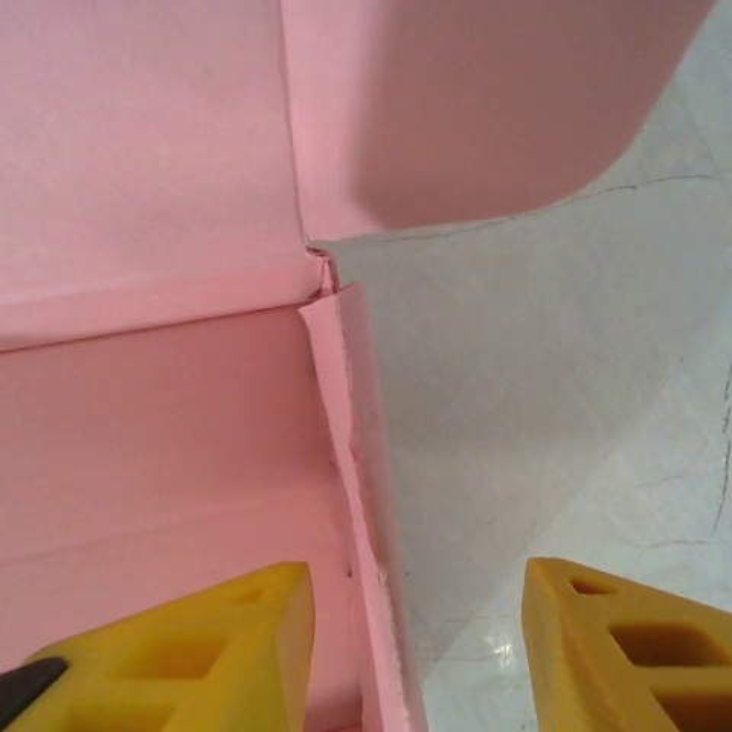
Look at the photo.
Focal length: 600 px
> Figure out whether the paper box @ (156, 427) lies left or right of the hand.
Left, judging by the image.
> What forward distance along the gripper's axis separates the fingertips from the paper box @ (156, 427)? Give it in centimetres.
Around 4.1 centimetres to go.
